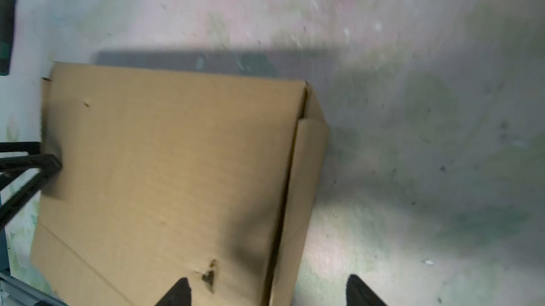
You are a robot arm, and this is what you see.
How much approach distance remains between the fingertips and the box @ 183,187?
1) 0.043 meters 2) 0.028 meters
1
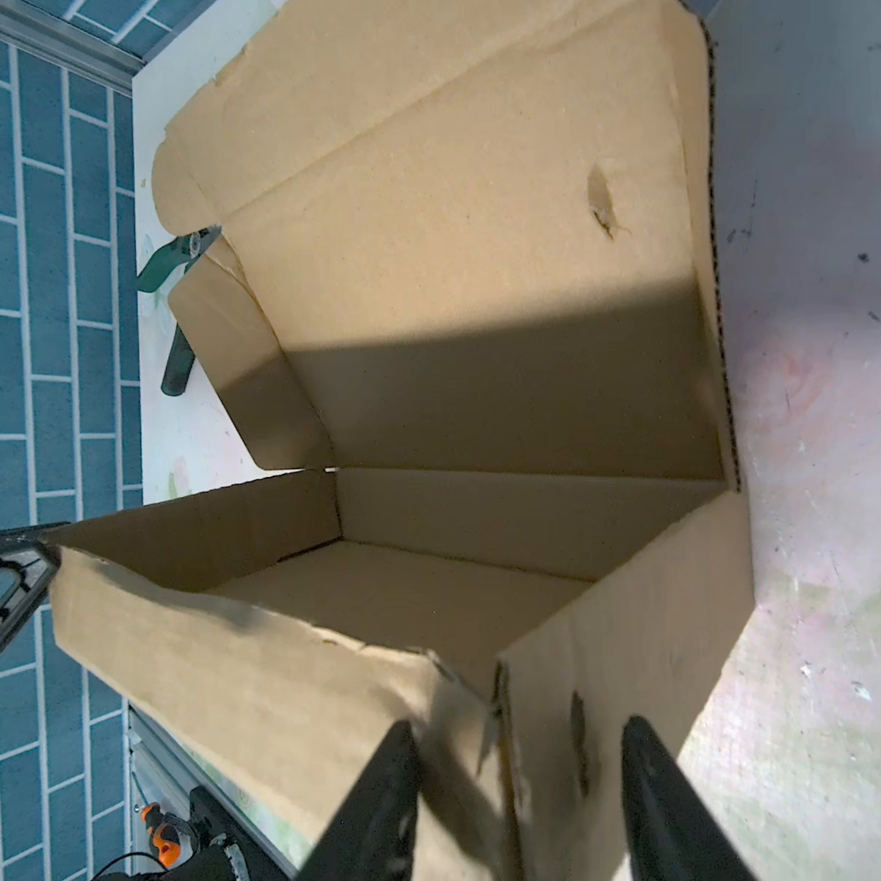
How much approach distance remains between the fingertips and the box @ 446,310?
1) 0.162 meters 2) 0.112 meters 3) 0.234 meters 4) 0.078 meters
1
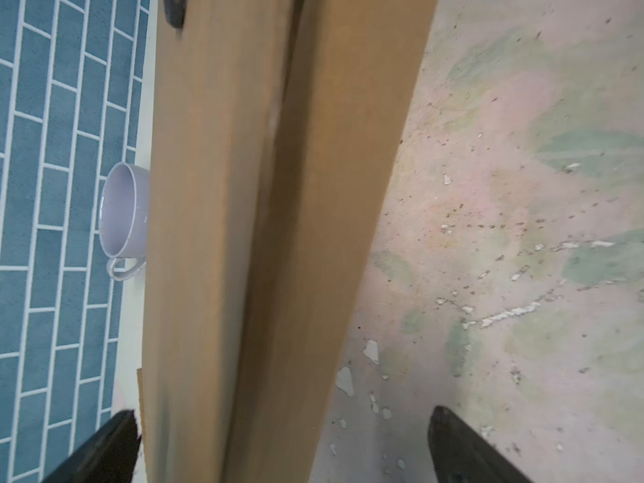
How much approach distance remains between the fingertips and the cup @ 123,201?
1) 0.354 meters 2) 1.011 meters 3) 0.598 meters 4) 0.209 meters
1
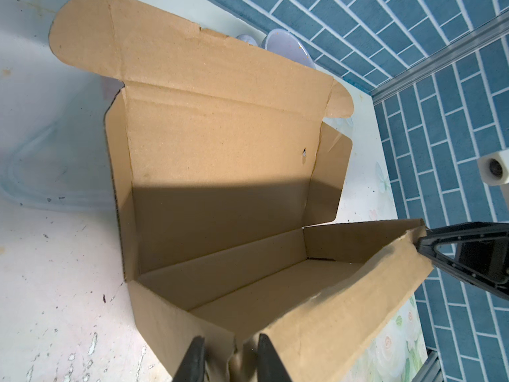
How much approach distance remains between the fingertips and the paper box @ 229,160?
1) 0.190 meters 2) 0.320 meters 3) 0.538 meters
1
